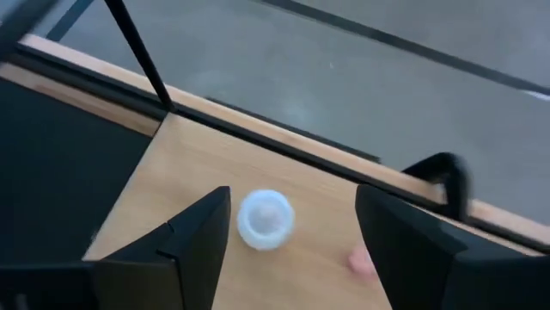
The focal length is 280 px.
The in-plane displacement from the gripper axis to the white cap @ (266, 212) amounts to 1 centimeter left and 3 centimeters down.
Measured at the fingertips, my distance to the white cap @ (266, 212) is 5 centimeters.
